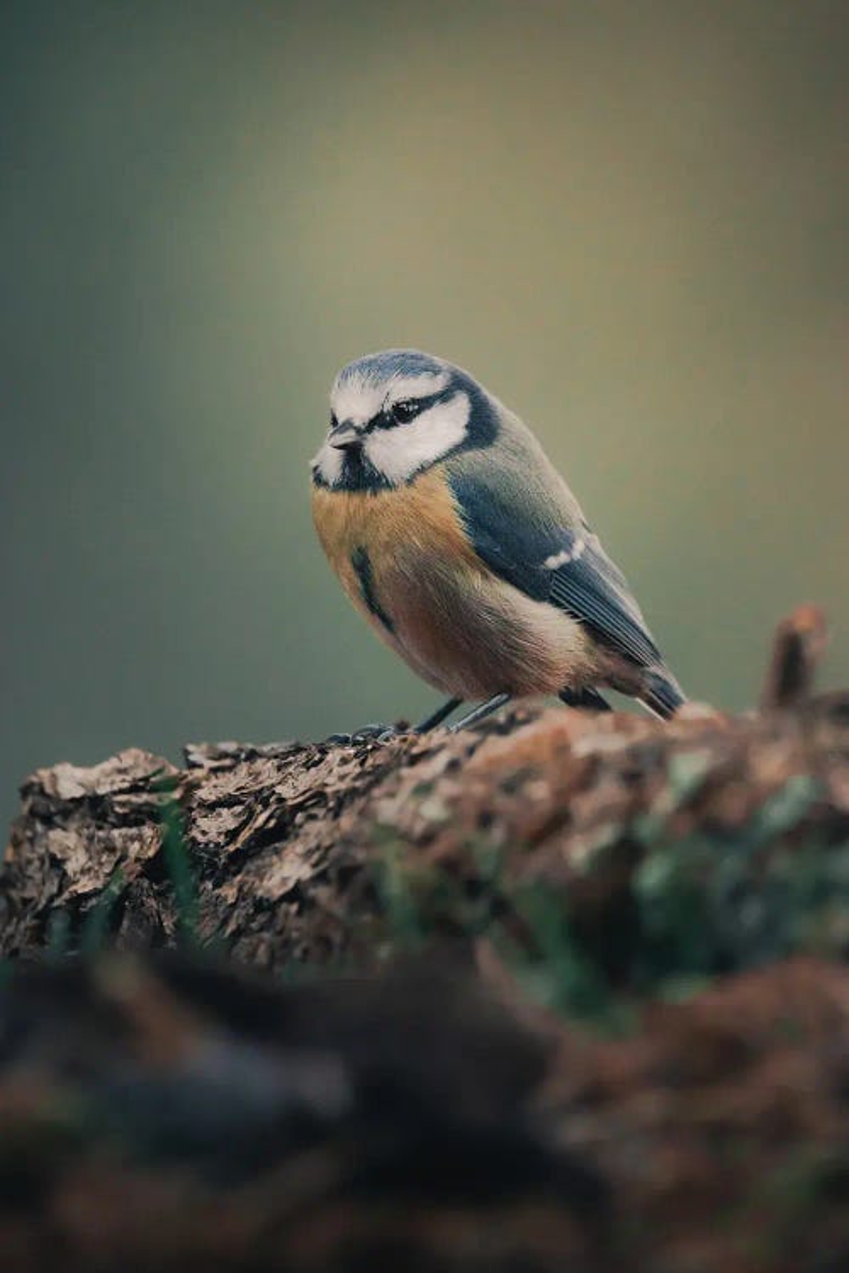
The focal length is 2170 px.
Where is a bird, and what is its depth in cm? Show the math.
Pixel: (474, 547)
Endpoints: (335, 381), (661, 717)
Apparent size = sqrt((661 - 335)^2 + (717 - 381)^2) = 468 px
Real size ≈ 8.6 cm
Distance from the camera = focal length * real size / apparent size = 2170 * 8.6 / 468 = 39.9 cm
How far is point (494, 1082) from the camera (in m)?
0.22
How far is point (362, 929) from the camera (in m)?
0.26
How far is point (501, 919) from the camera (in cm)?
25.2
